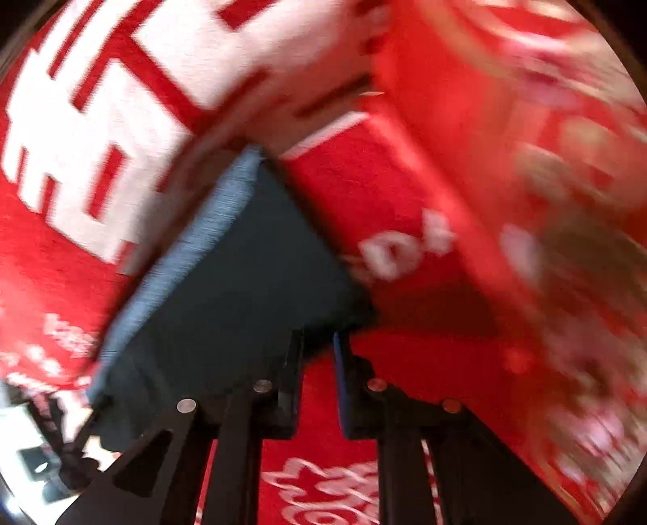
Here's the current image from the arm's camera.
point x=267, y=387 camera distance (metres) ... 0.078
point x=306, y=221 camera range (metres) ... 0.144
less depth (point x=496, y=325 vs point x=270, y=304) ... point x=496, y=325
